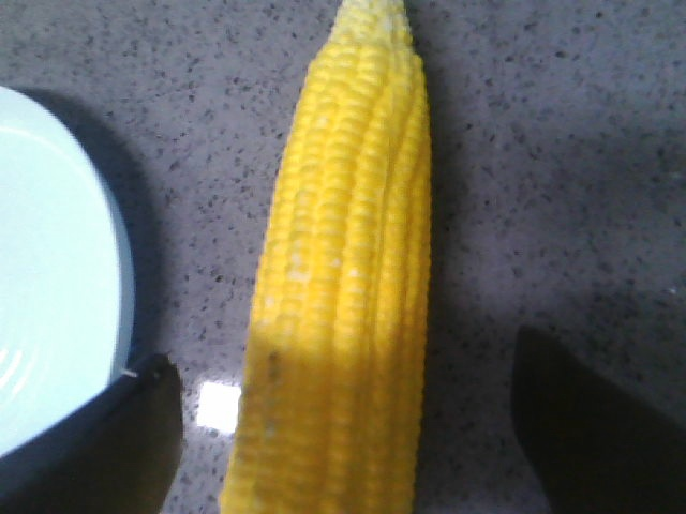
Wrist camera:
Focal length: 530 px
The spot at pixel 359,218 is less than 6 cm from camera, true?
No.

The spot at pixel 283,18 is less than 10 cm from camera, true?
No.

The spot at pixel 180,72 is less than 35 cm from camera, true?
Yes.

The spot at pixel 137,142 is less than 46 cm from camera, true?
Yes.

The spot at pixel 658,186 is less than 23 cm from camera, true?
Yes.

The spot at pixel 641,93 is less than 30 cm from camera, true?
Yes.

